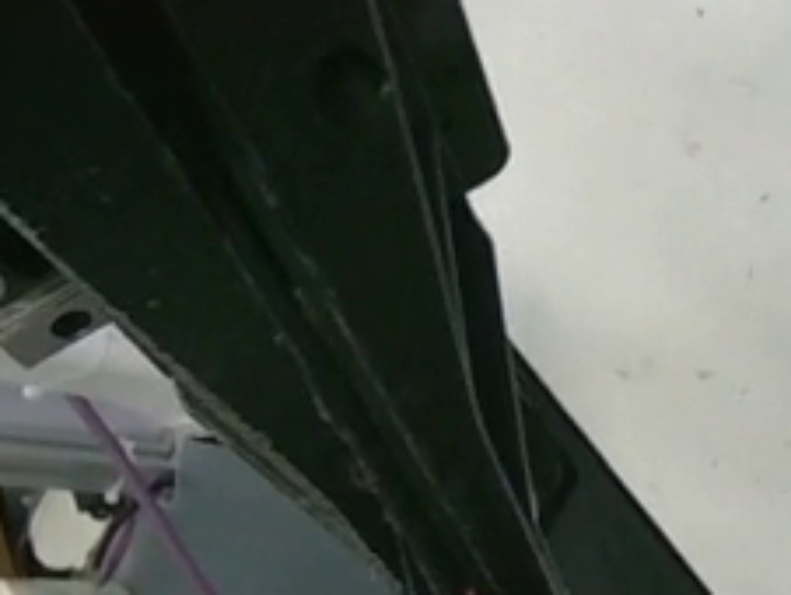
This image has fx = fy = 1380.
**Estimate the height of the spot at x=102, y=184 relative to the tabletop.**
38.1cm.

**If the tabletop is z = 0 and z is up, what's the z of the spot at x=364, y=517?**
34.8cm.

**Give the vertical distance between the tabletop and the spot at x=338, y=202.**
35.9cm.

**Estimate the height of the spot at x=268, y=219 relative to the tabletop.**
36.4cm.

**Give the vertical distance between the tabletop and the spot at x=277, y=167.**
36.6cm.

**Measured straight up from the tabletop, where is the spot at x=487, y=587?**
33.5cm.

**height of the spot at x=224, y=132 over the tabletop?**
37.1cm.

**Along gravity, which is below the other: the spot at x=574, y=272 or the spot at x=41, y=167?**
The spot at x=574, y=272.

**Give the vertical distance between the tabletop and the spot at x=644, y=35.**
0.0cm.

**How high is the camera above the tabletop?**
43.2cm.

